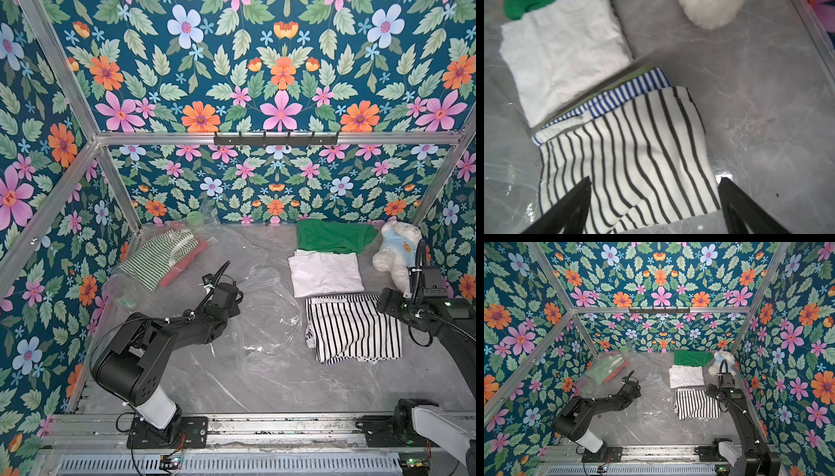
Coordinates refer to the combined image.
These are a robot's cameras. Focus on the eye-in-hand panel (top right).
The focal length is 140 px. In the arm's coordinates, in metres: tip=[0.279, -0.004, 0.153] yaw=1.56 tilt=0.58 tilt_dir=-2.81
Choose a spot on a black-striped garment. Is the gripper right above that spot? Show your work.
Black-striped garment: at (639, 146)
Going straight down, the gripper lands at: (662, 158)
Offset right in the picture ~ -0.030 m
Offset up in the picture ~ 0.010 m
Picture right, in the arm's axes = (cos(yaw), sin(yaw)) = (cos(1.56), sin(1.56)) = (0.011, 1.000)
Picture up, in the arm's axes = (-sin(yaw), cos(yaw)) = (-1.000, 0.011)
Move = offset right * picture right + offset up * picture up = -0.030 * (0.011, 1.000) + 0.010 * (-1.000, 0.011) = (-0.010, -0.030) m
New position = tip + move = (0.279, -0.004) + (-0.010, -0.030) = (0.269, -0.034) m
Length of the move = sqrt((-0.010)**2 + (-0.030)**2) = 0.032 m
Lined up (within 0.02 m)? 0.032 >= 0.02, so no
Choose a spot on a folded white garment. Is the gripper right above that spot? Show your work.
Folded white garment: at (563, 54)
Going straight down, the gripper lands at: (662, 158)
Offset right in the picture ~ -0.182 m
Offset up in the picture ~ 0.146 m
Picture right, in the arm's axes = (cos(yaw), sin(yaw)) = (cos(1.56), sin(1.56)) = (0.011, 1.000)
Picture up, in the arm's axes = (-sin(yaw), cos(yaw)) = (-1.000, 0.011)
Move = offset right * picture right + offset up * picture up = -0.182 * (0.011, 1.000) + 0.146 * (-1.000, 0.011) = (-0.148, -0.180) m
New position = tip + move = (0.279, -0.004) + (-0.148, -0.180) = (0.131, -0.184) m
Length of the move = sqrt((-0.148)**2 + (-0.180)**2) = 0.233 m
Lined up (within 0.02 m)? 0.233 >= 0.02, so no
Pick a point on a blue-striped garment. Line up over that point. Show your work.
Blue-striped garment: at (628, 92)
Going straight down, the gripper lands at: (662, 158)
Offset right in the picture ~ -0.052 m
Offset up in the picture ~ 0.077 m
Picture right, in the arm's axes = (cos(yaw), sin(yaw)) = (cos(1.56), sin(1.56)) = (0.011, 1.000)
Picture up, in the arm's axes = (-sin(yaw), cos(yaw)) = (-1.000, 0.011)
Move = offset right * picture right + offset up * picture up = -0.052 * (0.011, 1.000) + 0.077 * (-1.000, 0.011) = (-0.078, -0.051) m
New position = tip + move = (0.279, -0.004) + (-0.078, -0.051) = (0.201, -0.055) m
Length of the move = sqrt((-0.078)**2 + (-0.051)**2) = 0.093 m
Lined up to begin with (within 0.02 m)? 0.093 >= 0.02, so no
